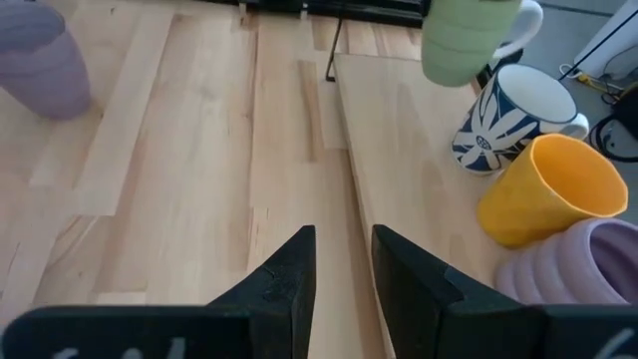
From the end effector fingertips to the green mug at (467, 37) it is 0.29 m.
